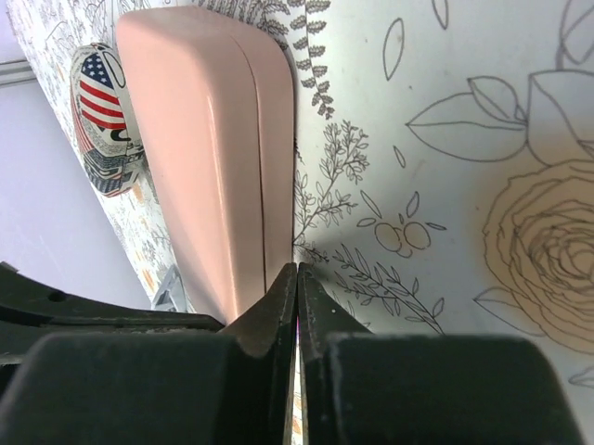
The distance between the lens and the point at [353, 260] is 12 cm.
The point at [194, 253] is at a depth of 16 cm.
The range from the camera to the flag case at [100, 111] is 20 cm.
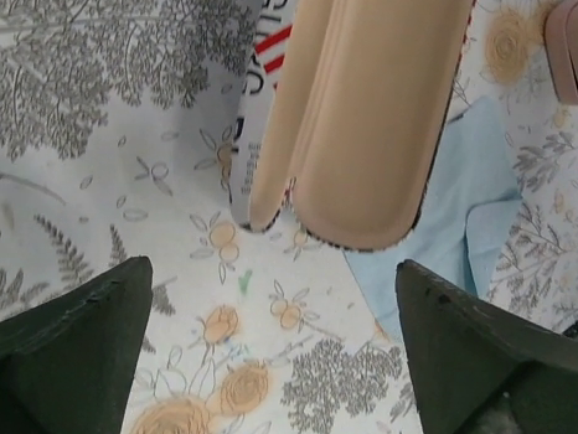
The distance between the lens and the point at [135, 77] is 19 cm.
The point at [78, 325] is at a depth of 10 cm.
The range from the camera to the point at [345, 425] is 29 cm.
